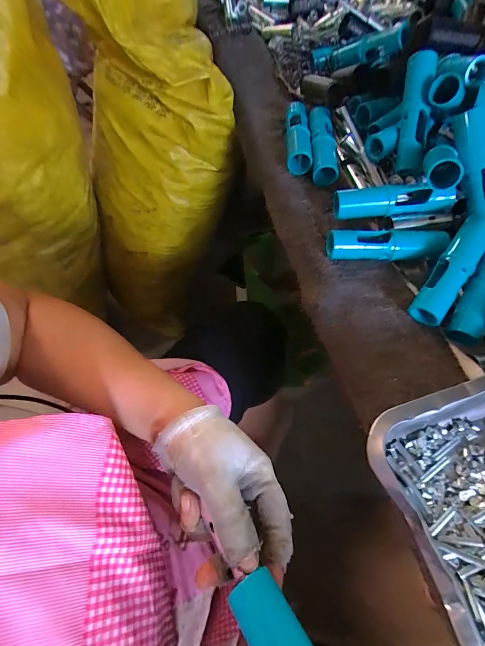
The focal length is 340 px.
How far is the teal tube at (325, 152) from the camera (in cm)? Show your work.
Edge pixels: (320, 106), (325, 187)
Actual span ~ 10.3 cm
Apparent span = sqrt((325 - 320)**2 + (187 - 106)**2) = 81 px
Depth = focal length * actual span / apparent span = 340 * 10.3 / 81 = 43.2 cm
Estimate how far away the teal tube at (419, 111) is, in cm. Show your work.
Edge pixels: (424, 49), (406, 171)
Actual span ~ 13.7 cm
Apparent span = sqrt((424 - 406)**2 + (171 - 49)**2) = 123 px
Depth = focal length * actual span / apparent span = 340 * 13.7 / 123 = 37.9 cm
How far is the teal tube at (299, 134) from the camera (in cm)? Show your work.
Edge pixels: (298, 101), (300, 176)
Actual span ~ 9.7 cm
Apparent span = sqrt((300 - 298)**2 + (176 - 101)**2) = 75 px
Depth = focal length * actual span / apparent span = 340 * 9.7 / 75 = 44.0 cm
